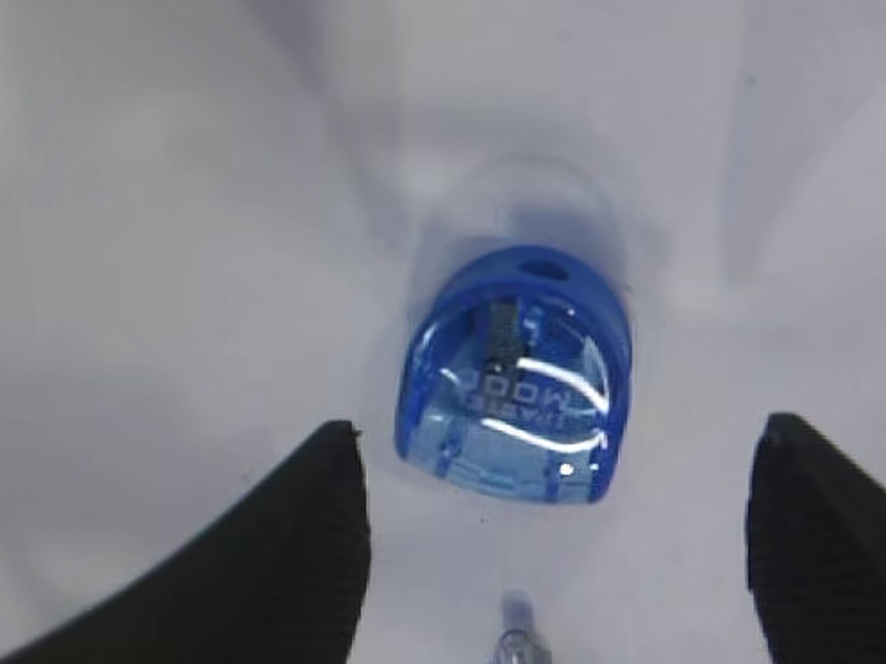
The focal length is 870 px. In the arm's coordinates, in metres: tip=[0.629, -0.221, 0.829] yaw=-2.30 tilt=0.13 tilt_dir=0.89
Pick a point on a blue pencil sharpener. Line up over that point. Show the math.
Blue pencil sharpener: pixel (515, 377)
Going straight down, the gripper lands at: (560, 384)
Gap right in the picture ≈ -0.007 m
Gap up in the picture ≈ 0.000 m
Picture right, in the arm's axes = (cos(yaw), sin(yaw)) = (cos(-2.30), sin(-2.30)) = (-0.666, -0.746)
Picture up, in the arm's axes = (-sin(yaw), cos(yaw)) = (0.746, -0.666)
Move = gap right · picture right + gap up · picture up = -0.007 · (-0.666, -0.746) + 0.000 · (0.746, -0.666) = (0.005, 0.005) m
New position = tip + move = (0.629, -0.221) + (0.005, 0.005) = (0.634, -0.216) m
Length of the move = √(0.005² + 0.005²) = 0.007 m
Lined up to begin with (within 0.02 m)? 0.007 < 0.02, so yes
